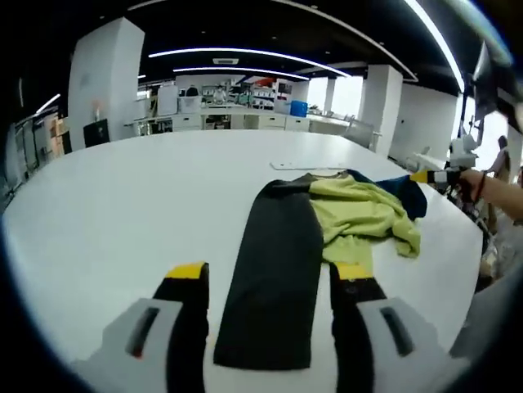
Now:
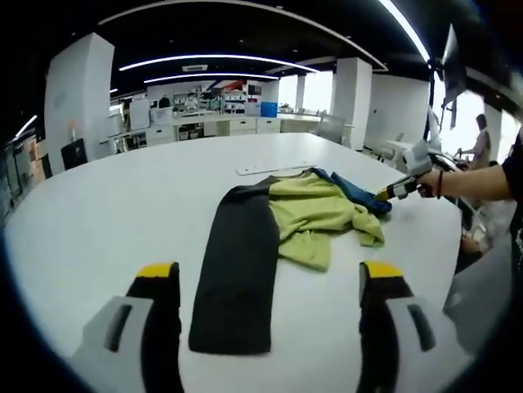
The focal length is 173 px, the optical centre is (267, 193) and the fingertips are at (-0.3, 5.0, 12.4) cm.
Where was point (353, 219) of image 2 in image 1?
[393, 226]
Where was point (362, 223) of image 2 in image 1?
[402, 231]
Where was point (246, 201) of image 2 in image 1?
[285, 197]
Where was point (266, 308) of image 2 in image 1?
[308, 317]
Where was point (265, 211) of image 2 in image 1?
[308, 210]
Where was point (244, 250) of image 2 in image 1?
[285, 250]
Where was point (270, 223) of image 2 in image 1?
[313, 224]
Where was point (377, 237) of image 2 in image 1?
[413, 246]
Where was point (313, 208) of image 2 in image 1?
[355, 211]
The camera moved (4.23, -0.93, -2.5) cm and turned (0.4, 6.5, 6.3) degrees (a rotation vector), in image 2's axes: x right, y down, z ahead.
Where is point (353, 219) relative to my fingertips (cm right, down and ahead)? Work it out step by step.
In image 1: (393, 226)
Lens distortion: too large to triangulate
Estimated depth ≈ 30.1 cm
Right of the camera ≈ 16.5 cm
Down from the camera ≈ 5.1 cm
From the fingertips = (right, down, depth) - fingertips = (16.5, 5.1, 30.1) - (-0.3, 5.0, 12.4) = (16.8, 0.1, 17.7) cm
Between the fingers? no
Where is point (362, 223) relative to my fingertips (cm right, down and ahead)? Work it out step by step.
In image 1: (402, 231)
Lens distortion: too large to triangulate
Estimated depth ≈ 28.5 cm
Right of the camera ≈ 17.7 cm
Down from the camera ≈ 5.7 cm
From the fingertips = (right, down, depth) - fingertips = (17.7, 5.7, 28.5) - (-0.3, 5.0, 12.4) = (18.0, 0.7, 16.1) cm
Between the fingers? no
